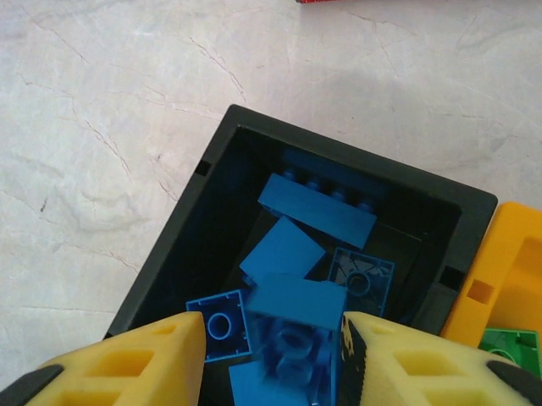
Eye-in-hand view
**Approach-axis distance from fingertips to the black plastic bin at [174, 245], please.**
about 5.9 centimetres

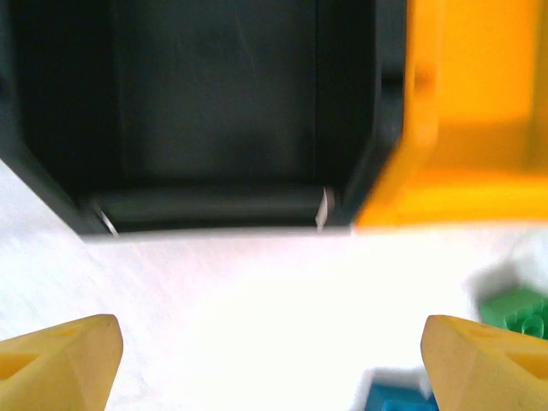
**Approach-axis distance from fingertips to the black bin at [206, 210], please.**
about 5.6 centimetres

